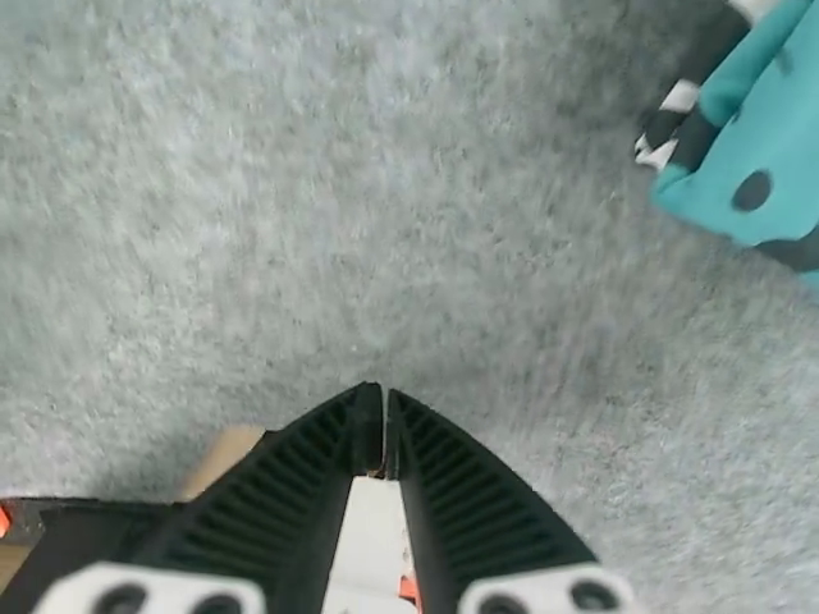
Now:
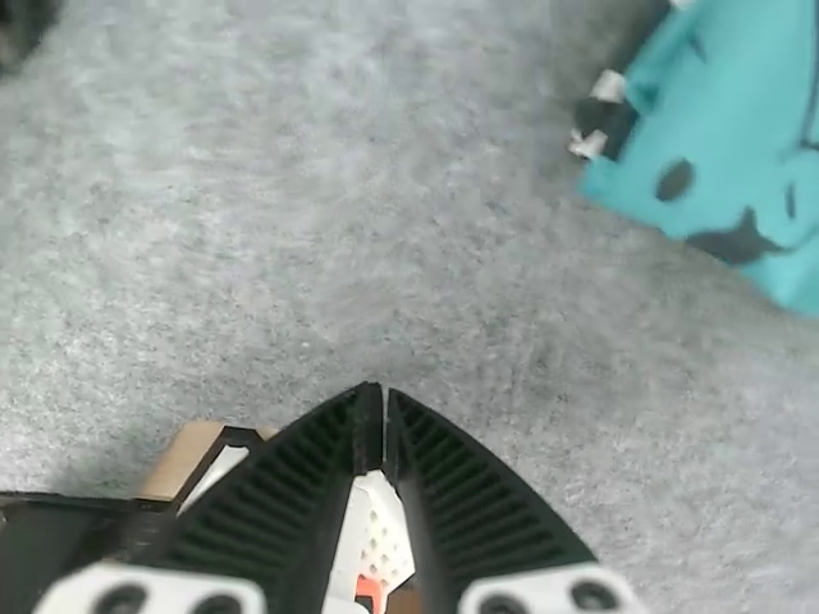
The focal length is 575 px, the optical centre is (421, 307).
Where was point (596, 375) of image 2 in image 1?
[646, 378]
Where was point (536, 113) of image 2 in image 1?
[601, 118]
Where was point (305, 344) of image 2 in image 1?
[353, 349]
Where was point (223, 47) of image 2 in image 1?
[285, 54]
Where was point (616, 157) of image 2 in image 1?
[692, 166]
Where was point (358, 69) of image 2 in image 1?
[422, 76]
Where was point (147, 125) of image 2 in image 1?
[205, 132]
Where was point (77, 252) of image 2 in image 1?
[128, 260]
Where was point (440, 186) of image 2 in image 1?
[501, 192]
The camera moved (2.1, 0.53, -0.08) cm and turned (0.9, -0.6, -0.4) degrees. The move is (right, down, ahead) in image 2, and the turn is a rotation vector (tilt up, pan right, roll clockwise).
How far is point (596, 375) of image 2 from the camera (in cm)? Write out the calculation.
Match in image 1: (646, 378)
Lens distortion: small
With the camera's turn undone = (646, 378) rotated by (-0.9, 0.6, 0.4) degrees = (653, 389)
Disparity in x = 653 - 596 = 57 px
Pixels from centre = 653 - 421 = 232 px
Depth = (focal length * move right - pixels from centre * move ahead) / disparity = (575 * 2.1 - 232 * (-0.08)) / 57 = (1207.5 - (-18.56)) / 57 = 1226.06 / 57 = 21.5 cm
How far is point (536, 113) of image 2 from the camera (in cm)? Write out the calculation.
Match in image 1: (601, 118)
Lens distortion: small
With the camera's turn undone = (601, 118) rotated by (-0.9, 0.6, 0.4) degrees = (608, 129)
Disparity in x = 608 - 536 = 72 px
Pixels from centre = 608 - 421 = 187 px
Depth = (focal length * move right - pixels from centre * move ahead) / disparity = (575 * 2.1 - 187 * (-0.08)) / 72 = (1207.5 - (-14.96)) / 72 = 1222.46 / 72 = 17.0 cm
